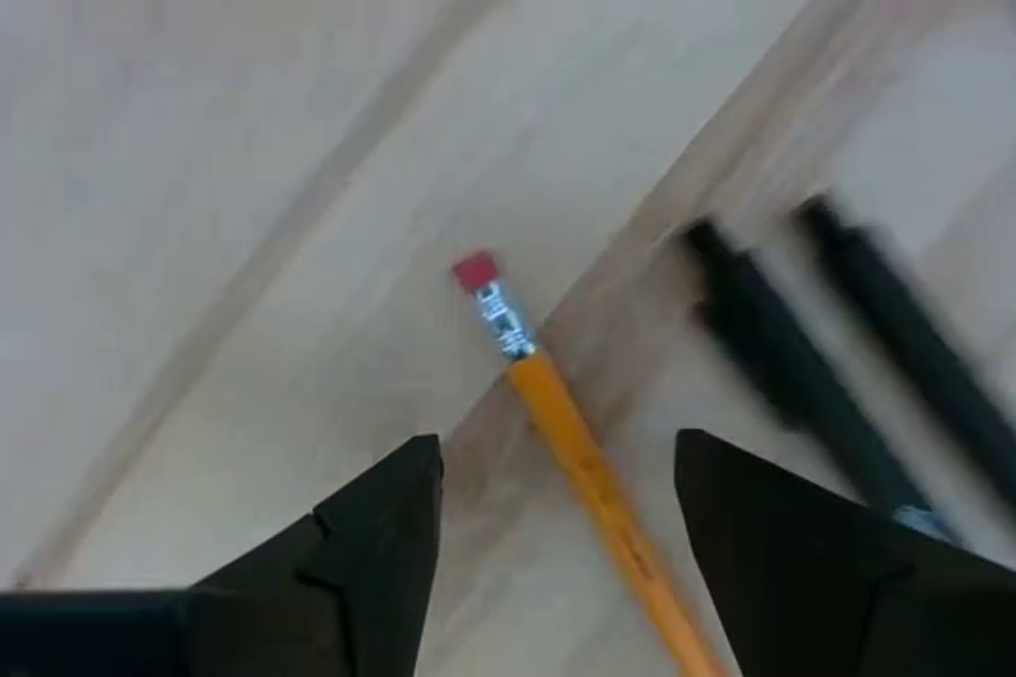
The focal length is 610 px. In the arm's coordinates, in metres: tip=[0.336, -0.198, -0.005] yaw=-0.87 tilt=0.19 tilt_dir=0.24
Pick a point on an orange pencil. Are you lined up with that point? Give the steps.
Orange pencil: pixel (578, 442)
Going straight down, the gripper lands at: (554, 450)
Offset right in the picture ≈ 0.004 m
Offset up in the picture ≈ 0.002 m
Picture right, in the arm's axes = (cos(yaw), sin(yaw)) = (cos(-0.87), sin(-0.87)) = (0.645, -0.764)
Picture up, in the arm's axes = (-sin(yaw), cos(yaw)) = (0.764, 0.645)
Move = offset right * picture right + offset up * picture up = 0.004 * (0.645, -0.764) + 0.002 * (0.764, 0.645) = (0.004, -0.002) m
New position = tip + move = (0.336, -0.198) + (0.004, -0.002) = (0.340, -0.200) m
Distance to move = sqrt(0.004^2 + (-0.002)^2) = 0.004 m
Lined up (within 0.02 m)? 0.004 < 0.02, so yes
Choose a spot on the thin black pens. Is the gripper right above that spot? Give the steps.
Thin black pens: pixel (794, 378)
Going straight down, the gripper lands at: (554, 450)
Offset right in the picture ≈ 0.042 m
Offset up in the picture ≈ 0.013 m
Picture right, in the arm's axes = (cos(yaw), sin(yaw)) = (cos(-0.87), sin(-0.87)) = (0.645, -0.764)
Picture up, in the arm's axes = (-sin(yaw), cos(yaw)) = (0.764, 0.645)
Move = offset right * picture right + offset up * picture up = 0.042 * (0.645, -0.764) + 0.013 * (0.764, 0.645) = (0.037, -0.024) m
New position = tip + move = (0.336, -0.198) + (0.037, -0.024) = (0.373, -0.222) m
Distance to move = sqrt(0.037^2 + (-0.024)^2) = 0.044 m
Lined up (within 0.02 m)? 0.044 >= 0.02, so no
